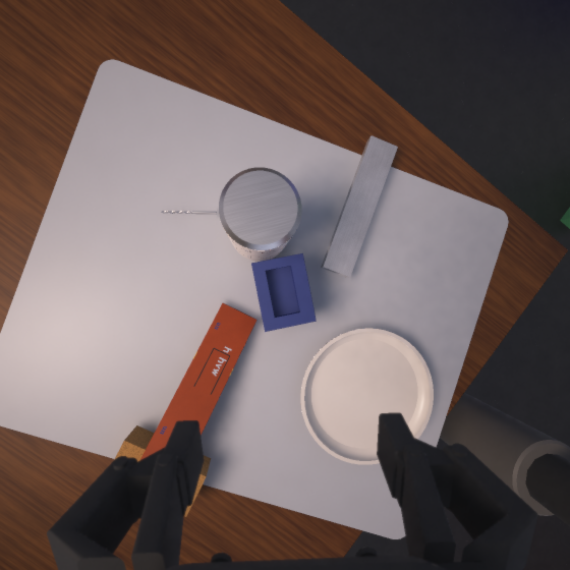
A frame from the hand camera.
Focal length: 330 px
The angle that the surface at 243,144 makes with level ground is 0 deg.
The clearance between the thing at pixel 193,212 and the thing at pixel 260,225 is 0.02 meters.
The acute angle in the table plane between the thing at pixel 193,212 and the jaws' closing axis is 2 deg.
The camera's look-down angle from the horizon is 85 deg.
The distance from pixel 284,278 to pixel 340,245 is 0.08 meters.
